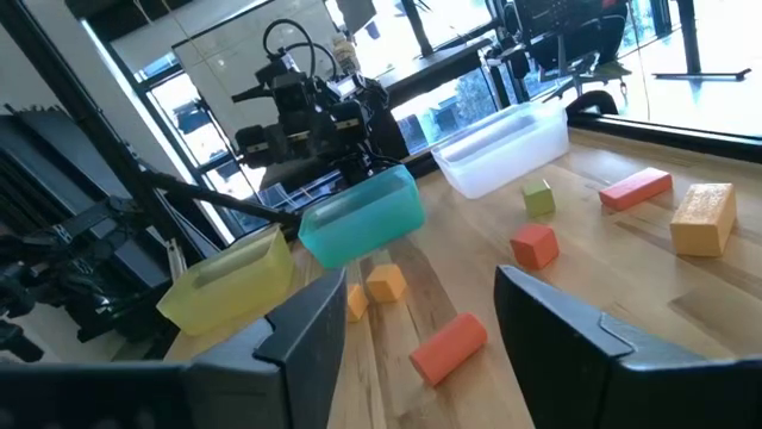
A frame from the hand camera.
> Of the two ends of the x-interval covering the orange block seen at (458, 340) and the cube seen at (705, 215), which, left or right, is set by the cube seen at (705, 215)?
Right
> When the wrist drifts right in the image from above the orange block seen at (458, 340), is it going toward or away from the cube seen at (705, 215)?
Toward
